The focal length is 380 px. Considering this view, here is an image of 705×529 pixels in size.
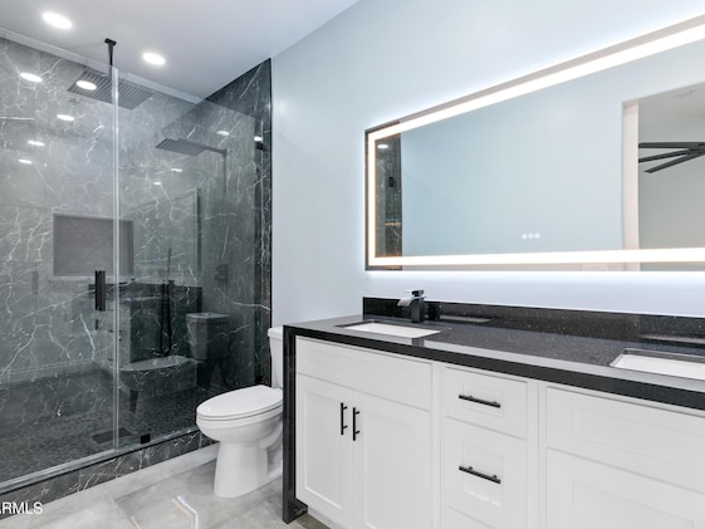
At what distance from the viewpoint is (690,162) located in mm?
1276

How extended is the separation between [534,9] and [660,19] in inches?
18.1

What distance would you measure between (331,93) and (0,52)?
2164mm

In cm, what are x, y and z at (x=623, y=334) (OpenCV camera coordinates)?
(96, 25, 135)

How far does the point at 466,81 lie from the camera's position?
70.5 inches

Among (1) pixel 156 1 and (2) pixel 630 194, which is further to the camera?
(1) pixel 156 1

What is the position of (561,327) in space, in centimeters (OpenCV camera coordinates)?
(81, 24, 148)

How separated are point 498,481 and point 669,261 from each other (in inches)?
36.9

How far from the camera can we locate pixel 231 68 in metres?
2.95

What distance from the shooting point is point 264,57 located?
9.25ft

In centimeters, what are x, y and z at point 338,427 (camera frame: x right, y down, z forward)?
(-5, 64, 150)

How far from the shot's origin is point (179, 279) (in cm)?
299

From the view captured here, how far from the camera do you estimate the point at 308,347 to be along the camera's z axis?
64.5 inches

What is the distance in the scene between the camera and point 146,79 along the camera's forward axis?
301 cm

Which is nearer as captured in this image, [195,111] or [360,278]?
[360,278]

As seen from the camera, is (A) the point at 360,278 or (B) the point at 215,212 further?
(B) the point at 215,212

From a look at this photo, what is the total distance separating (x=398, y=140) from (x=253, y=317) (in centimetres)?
172

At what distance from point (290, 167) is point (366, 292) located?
1.09 meters

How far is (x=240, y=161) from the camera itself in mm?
3030

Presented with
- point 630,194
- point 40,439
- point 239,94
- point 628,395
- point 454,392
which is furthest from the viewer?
point 239,94

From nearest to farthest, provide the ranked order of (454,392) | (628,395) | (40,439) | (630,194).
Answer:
(628,395)
(454,392)
(630,194)
(40,439)

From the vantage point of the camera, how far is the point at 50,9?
225 centimetres

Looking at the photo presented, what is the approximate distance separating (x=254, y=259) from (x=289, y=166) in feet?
2.50
